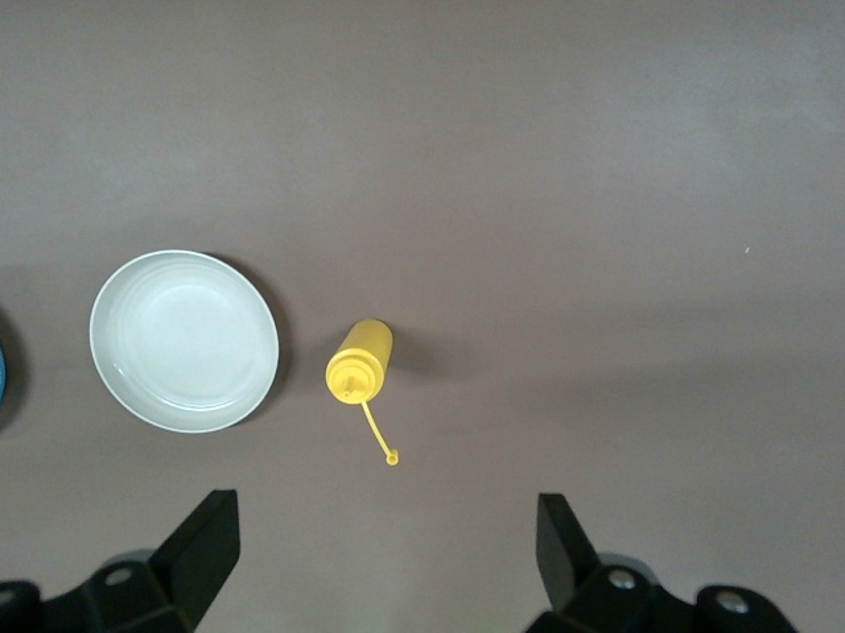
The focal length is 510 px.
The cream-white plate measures 19.7 cm across.
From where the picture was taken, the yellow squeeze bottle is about 40.8 cm away.
